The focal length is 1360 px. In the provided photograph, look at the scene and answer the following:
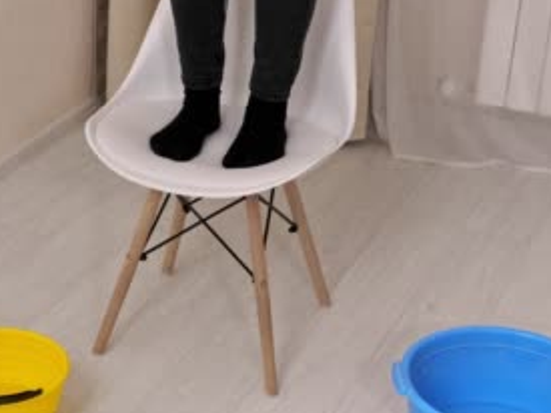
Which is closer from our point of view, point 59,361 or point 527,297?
point 59,361

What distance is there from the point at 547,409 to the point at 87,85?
1.46 meters

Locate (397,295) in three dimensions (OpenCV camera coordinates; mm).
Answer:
(223, 164, 2524)

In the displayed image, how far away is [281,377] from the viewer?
2.26 metres

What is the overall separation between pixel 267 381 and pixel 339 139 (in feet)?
1.33

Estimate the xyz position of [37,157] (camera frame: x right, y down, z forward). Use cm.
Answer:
(-52, -11, 298)

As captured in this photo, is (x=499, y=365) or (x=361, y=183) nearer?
(x=499, y=365)

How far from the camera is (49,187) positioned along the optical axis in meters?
2.85

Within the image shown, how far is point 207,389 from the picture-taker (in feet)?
7.26

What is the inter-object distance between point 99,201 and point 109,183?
0.31 ft

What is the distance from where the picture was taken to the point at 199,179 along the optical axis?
2.03 m

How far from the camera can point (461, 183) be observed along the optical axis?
2.97 meters

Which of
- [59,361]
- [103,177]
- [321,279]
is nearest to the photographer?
[59,361]

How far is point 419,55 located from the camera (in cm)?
304

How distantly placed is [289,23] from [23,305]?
717 mm

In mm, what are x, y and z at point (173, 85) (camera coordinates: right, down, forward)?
(-176, -209, 2351)

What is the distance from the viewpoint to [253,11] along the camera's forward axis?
2.32 meters

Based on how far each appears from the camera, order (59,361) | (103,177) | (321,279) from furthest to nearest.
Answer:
(103,177), (321,279), (59,361)

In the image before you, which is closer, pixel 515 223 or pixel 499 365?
pixel 499 365

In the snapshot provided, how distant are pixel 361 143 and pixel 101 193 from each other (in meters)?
0.64

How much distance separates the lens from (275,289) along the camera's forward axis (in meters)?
2.52

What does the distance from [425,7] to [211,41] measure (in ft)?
3.01

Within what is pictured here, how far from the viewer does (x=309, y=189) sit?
290cm
